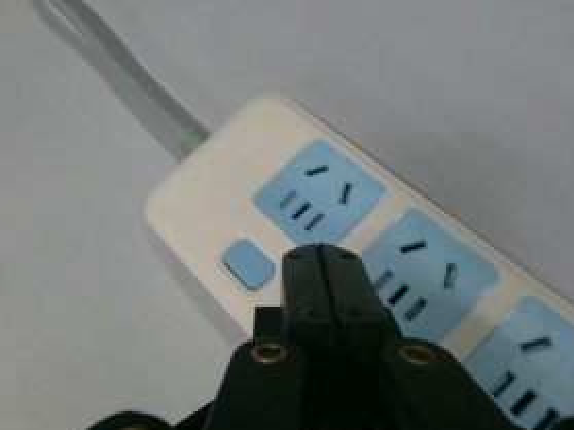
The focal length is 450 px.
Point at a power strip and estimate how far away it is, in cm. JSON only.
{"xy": [276, 190], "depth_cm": 15.4}
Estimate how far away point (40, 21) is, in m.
0.27
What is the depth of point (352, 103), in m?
0.19
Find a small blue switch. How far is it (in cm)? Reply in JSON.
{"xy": [245, 260], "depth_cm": 14.8}
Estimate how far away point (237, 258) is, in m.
0.15
